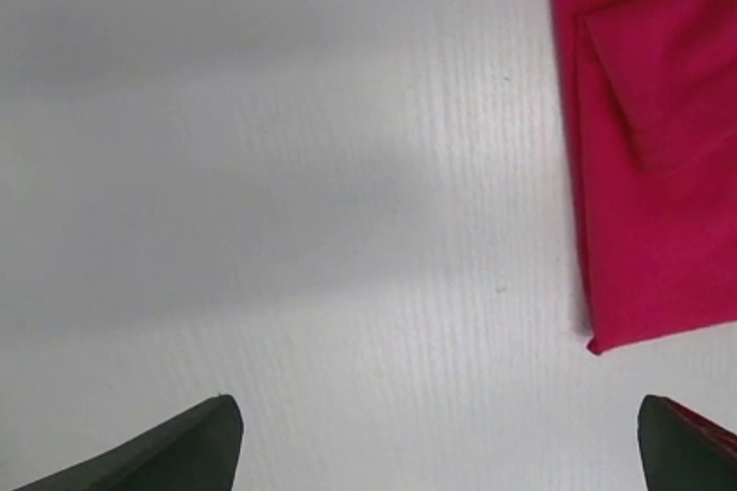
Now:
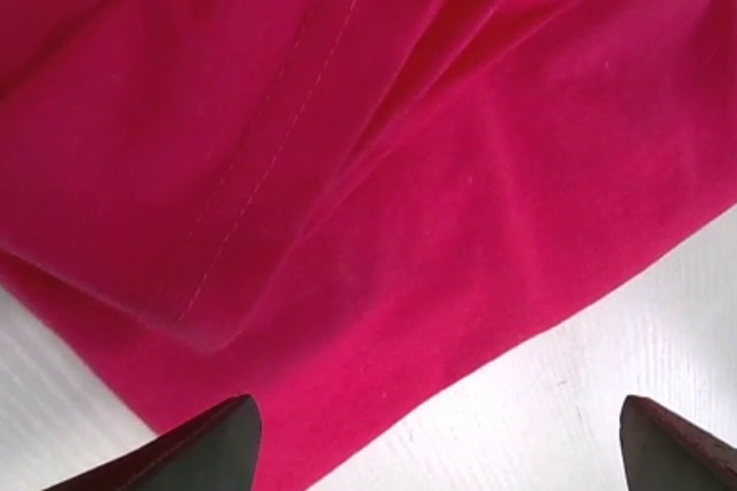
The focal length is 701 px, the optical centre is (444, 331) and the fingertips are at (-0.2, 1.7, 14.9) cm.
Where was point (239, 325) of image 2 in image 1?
[670, 170]
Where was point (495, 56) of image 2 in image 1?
out of view
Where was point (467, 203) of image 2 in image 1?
out of view
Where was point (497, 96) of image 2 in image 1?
out of view
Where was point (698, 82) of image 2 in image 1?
out of view
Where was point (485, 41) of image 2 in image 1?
out of view
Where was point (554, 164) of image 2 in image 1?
out of view
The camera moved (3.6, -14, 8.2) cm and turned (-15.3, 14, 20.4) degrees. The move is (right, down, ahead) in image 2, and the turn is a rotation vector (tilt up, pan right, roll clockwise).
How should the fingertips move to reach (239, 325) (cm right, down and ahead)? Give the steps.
Match in image 1: (670, 170)
Lens distortion: small
Without the rotation = (670, 170) rotated by (15.3, -14, -20.4) degrees = (400, -78)
Disparity in y = -78 − 325 = -403 px
Pixels from centre = -78 − 331 = -409 px
Depth = (focal length × move down − pixels from centre × move ahead) / disparity = (701 × (-14) − (-409) × 8.2) / (-403) = (-9814 − (-3353.8)) / (-403) = -6460.2 / (-403) = 16.0 cm
Right of the camera = (x − centre x) × depth / focal length = (239 − 444) × 16.0 / 701 = -4.7 cm
Down from the camera = (y − centre y) × depth / focal length = (325 − 331) × 16.0 / 701 = -0.1 cm
From the fingertips = (right, down, depth) − fingertips = (-4.7, -0.1, 16.0) − (-0.2, 1.7, 14.9) = (-4.5, -1.8, 1.1) cm
Would closing now pinch that exact spot? no
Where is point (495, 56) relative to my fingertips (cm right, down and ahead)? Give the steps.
Match in image 1: out of view, so can't triangulate
Depth ≈ 16.8 cm
Right of the camera = (x − centre x) × depth / focal length = (495 − 444) × 16.8 / 701 = 1.2 cm
Down from the camera = (y − centre y) × depth / focal length = (56 − 331) × 16.8 / 701 = -6.6 cm
From the fingertips = (right, down, depth) − fingertips = (1.2, -6.6, 16.8) − (-0.2, 1.7, 14.9) = (1.4, -8.3, 1.9) cm
Would closing now pinch that exact spot? no
